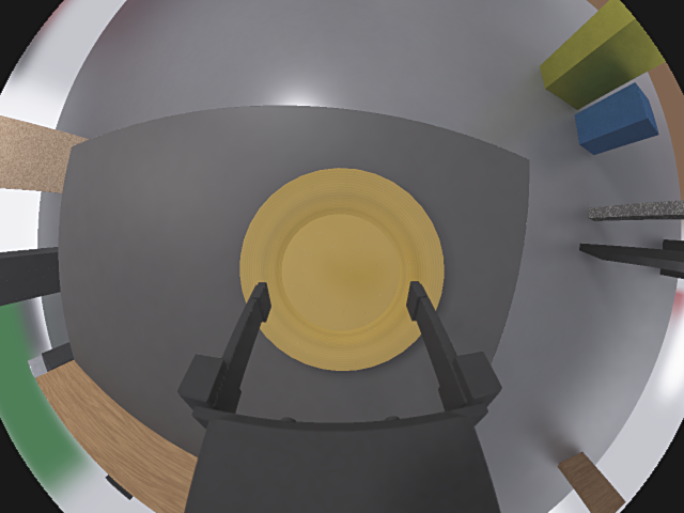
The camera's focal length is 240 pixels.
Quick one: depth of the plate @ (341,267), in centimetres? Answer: 27.9 centimetres.
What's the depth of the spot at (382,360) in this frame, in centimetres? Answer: 27.3 centimetres.
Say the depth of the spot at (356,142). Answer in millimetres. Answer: 269 millimetres.
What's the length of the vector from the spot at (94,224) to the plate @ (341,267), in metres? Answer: 0.568 metres.
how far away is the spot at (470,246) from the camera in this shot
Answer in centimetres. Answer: 26.9 centimetres.
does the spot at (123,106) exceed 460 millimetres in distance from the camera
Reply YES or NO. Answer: YES.
